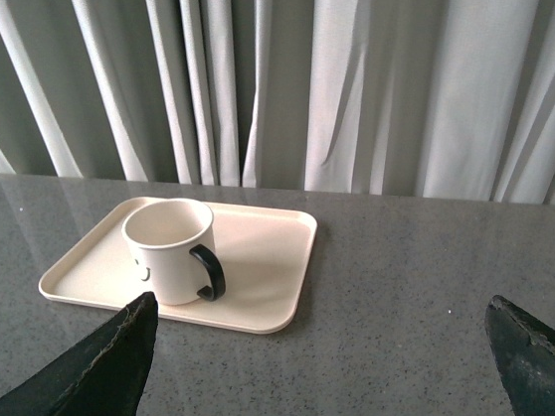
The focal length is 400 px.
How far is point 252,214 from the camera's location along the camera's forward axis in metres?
0.59

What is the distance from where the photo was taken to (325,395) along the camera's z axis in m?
0.34

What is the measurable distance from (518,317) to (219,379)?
12.48 inches

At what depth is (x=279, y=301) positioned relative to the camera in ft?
1.42

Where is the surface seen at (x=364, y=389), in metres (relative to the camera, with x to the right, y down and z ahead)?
(0.076, 0.159, 0.339)

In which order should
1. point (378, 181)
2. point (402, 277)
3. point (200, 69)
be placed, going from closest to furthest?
1. point (402, 277)
2. point (200, 69)
3. point (378, 181)

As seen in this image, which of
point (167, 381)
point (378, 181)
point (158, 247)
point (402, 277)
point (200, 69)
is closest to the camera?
point (167, 381)

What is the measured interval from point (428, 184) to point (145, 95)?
0.47 m

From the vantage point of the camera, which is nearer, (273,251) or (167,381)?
(167,381)

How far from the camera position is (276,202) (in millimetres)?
626

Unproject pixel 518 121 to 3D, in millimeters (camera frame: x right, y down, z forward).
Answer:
(321, -115, 516)

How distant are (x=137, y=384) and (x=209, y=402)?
0.918 feet

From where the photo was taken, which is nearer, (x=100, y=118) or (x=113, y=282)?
(x=113, y=282)

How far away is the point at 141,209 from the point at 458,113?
1.396ft

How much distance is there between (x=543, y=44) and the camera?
463 millimetres

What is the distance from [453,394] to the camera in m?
0.33

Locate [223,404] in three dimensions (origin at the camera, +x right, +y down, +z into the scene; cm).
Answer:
(-4.6, 16.8, 33.3)

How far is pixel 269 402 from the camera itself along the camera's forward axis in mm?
333

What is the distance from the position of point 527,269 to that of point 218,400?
385mm

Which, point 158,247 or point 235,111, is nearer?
point 158,247

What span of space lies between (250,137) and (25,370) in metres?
0.41

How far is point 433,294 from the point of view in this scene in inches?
17.14

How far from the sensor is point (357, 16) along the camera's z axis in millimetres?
466
